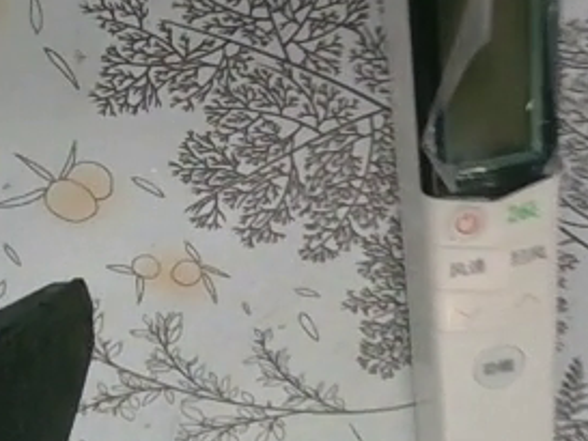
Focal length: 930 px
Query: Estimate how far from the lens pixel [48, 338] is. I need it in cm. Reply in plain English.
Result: Pixel [48, 338] sits about 13.9 centimetres away.
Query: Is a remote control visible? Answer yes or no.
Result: yes
